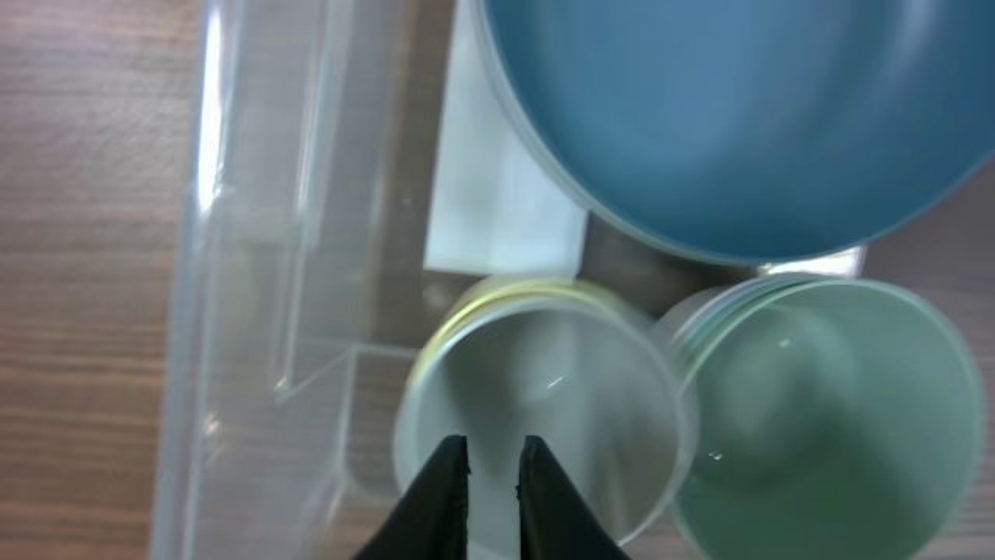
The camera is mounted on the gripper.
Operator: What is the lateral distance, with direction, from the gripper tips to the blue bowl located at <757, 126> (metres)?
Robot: Right: 0.115 metres
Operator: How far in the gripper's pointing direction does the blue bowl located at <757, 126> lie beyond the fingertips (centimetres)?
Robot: 16.0 centimetres
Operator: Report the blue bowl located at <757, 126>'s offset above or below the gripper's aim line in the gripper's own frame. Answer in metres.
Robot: Up: 0.036 metres
